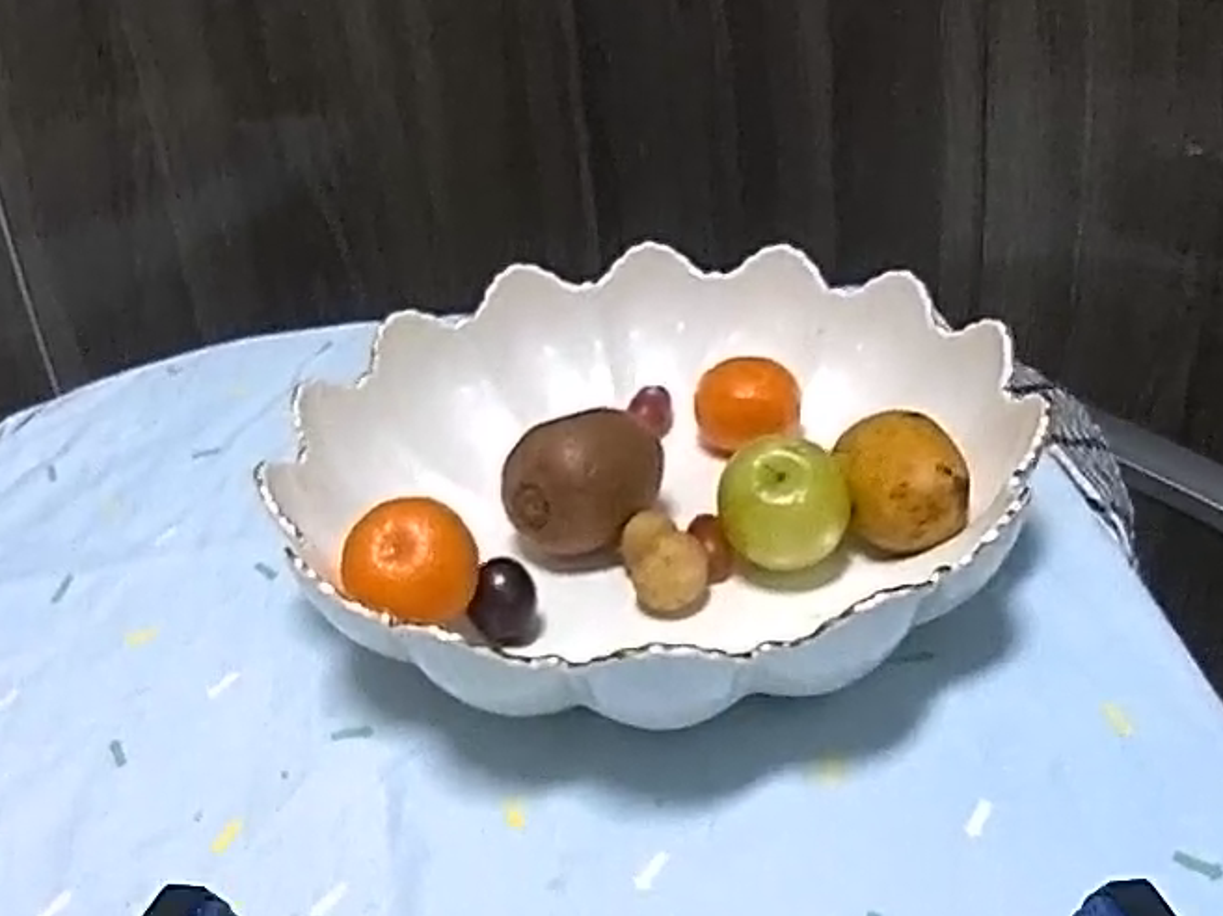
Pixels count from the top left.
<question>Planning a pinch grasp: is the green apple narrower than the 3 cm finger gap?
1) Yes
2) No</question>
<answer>2)</answer>
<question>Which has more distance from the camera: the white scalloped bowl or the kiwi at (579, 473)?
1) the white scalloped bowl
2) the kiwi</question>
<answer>1)</answer>
